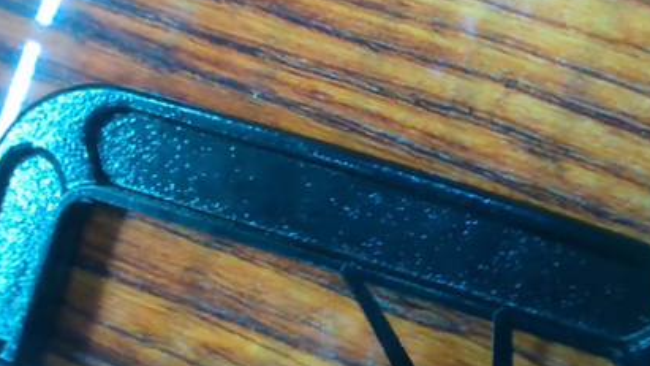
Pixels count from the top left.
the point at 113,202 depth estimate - 279 millimetres.
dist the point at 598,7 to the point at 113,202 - 199 millimetres.
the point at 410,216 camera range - 267 millimetres.
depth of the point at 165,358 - 295 millimetres.
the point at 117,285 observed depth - 298 millimetres.
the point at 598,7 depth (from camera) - 268 millimetres.
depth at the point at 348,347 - 283 millimetres.
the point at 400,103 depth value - 281 millimetres.
